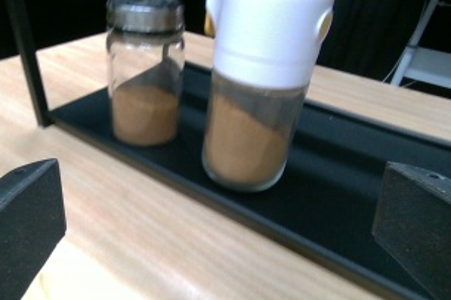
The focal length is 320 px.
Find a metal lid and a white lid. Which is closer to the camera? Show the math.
Metal lid: pixel (144, 15), depth ≈ 20.2 cm
White lid: pixel (260, 82), depth ≈ 16.5 cm
Depths: 16.5 < 20.2
Closer: white lid
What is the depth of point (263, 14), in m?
0.15
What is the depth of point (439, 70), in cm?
152.7
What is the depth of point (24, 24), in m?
0.24
